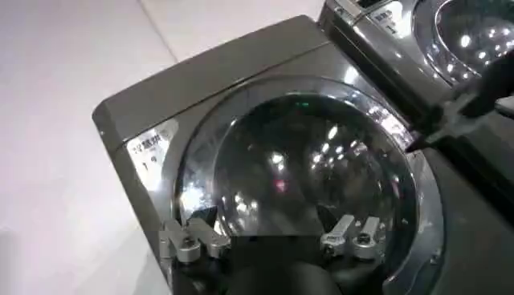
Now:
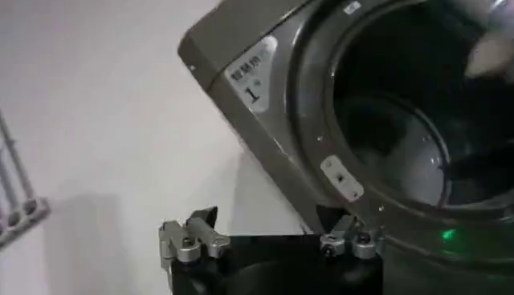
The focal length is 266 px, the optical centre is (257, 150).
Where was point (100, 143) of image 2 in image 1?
[11, 174]
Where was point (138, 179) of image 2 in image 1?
[46, 218]
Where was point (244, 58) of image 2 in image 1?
[147, 135]
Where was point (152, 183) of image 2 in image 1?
[60, 224]
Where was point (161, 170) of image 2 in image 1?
[75, 211]
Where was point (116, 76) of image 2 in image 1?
[49, 108]
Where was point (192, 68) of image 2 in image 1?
[102, 133]
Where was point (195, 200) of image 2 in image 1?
[104, 247]
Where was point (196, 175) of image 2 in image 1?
[111, 220]
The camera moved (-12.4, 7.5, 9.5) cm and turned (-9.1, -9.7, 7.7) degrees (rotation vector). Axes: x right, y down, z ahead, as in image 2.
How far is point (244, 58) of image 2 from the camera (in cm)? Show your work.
Same point in image 1: (147, 135)
Lens distortion: small
Without the rotation = (147, 135) rotated by (9.1, 9.7, -7.7) degrees = (192, 105)
Shift in x = 192 − 244 = -52 px
Pixels from centre = 192 − 257 = -65 px
Depth = (focal length × move right − pixels from centre × move ahead) / shift = (266 × (-12.4) − (-65) × 9.5) / (-52) = (-3298.4 − (-617.5)) / (-52) = -2680.9 / (-52) = 51.6 cm
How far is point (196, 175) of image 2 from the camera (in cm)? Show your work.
Same point in image 1: (111, 220)
Lens distortion: small
Without the rotation = (111, 220) rotated by (9.1, 9.7, -7.7) degrees = (175, 187)
Shift in x = 175 − 196 = -21 px
Pixels from centre = 175 − 257 = -82 px
Depth = (focal length × move right − pixels from centre × move ahead) / shift = (266 × (-12.4) − (-82) × 9.5) / (-21) = (-3298.4 − (-779)) / (-21) = -2519.4 / (-21) = 120.0 cm
